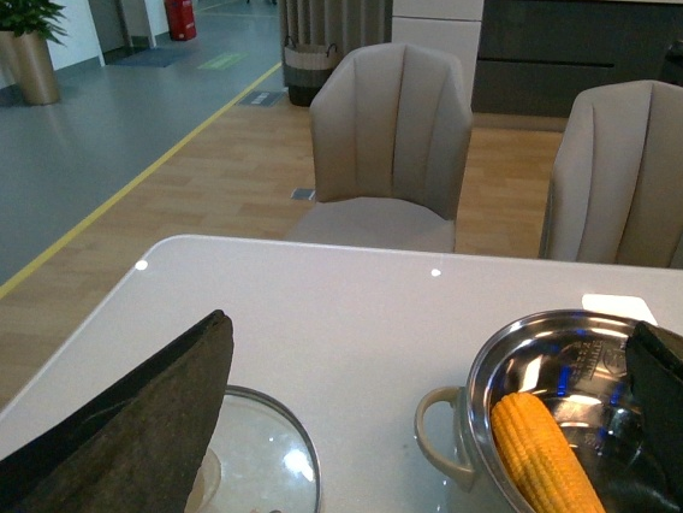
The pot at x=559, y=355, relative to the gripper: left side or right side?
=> Right
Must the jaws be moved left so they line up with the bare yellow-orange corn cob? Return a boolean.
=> False
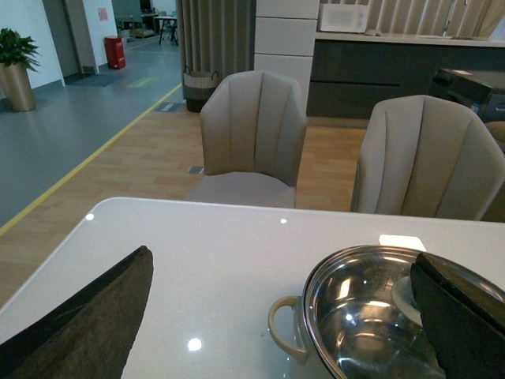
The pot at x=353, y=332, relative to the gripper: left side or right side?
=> Right
